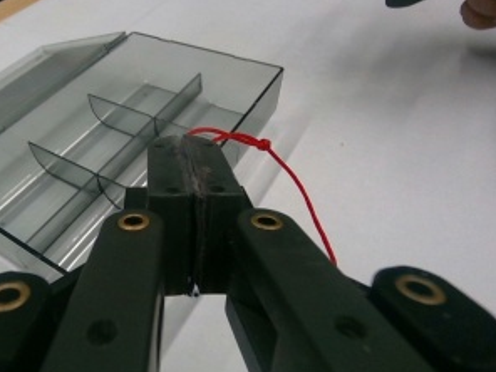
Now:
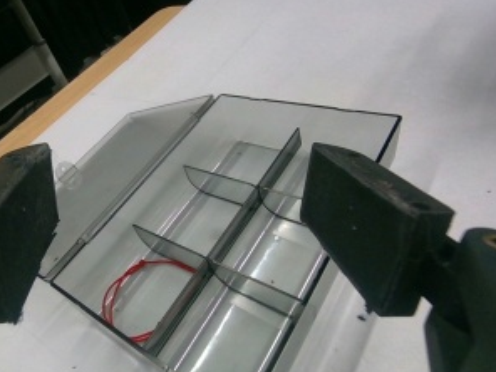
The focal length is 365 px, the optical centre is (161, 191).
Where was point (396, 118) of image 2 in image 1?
[278, 69]
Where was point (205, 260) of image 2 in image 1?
[94, 176]
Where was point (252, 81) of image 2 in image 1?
[168, 33]
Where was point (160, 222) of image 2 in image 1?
[58, 147]
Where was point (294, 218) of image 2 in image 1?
hidden
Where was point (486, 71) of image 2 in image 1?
[359, 54]
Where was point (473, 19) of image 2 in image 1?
[358, 12]
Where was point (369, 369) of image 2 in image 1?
hidden
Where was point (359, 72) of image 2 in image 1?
[263, 40]
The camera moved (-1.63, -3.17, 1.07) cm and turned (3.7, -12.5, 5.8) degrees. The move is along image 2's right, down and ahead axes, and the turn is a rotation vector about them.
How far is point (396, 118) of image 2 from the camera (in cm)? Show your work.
Same point in image 1: (278, 69)
Lens distortion: small
With the camera's turn undone = (278, 69) rotated by (-3.7, 12.5, -5.8) degrees = (357, 68)
Disparity in y = 68 - 118 = -50 px
Pixels from centre = 68 - 191 = -123 px
Depth = (focal length * move down - pixels from centre * move ahead) / disparity = (365 * (-3.17) - (-123) * 1.07) / (-50) = (-1157.05 - (-131.61)) / (-50) = -1025.44 / (-50) = 20.5 cm
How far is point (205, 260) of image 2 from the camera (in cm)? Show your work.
Same point in image 1: (94, 176)
Lens distortion: small
With the camera's turn undone = (94, 176) rotated by (-3.7, 12.5, -5.8) degrees = (174, 202)
Disparity in y = 202 - 260 = -58 px
Pixels from centre = 202 - 191 = 11 px
Depth = (focal length * move down - pixels from centre * move ahead) / disparity = (365 * (-3.17) - 11 * 1.07) / (-58) = (-1157.05 - 11.77) / (-58) = -1168.82 / (-58) = 20.2 cm
